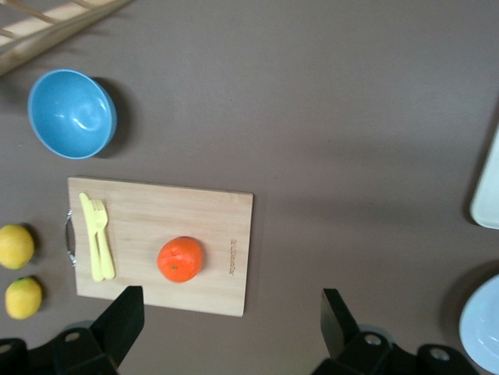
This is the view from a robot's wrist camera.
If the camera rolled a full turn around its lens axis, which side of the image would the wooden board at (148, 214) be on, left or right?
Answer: left
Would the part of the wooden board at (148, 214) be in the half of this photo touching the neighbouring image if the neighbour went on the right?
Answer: no
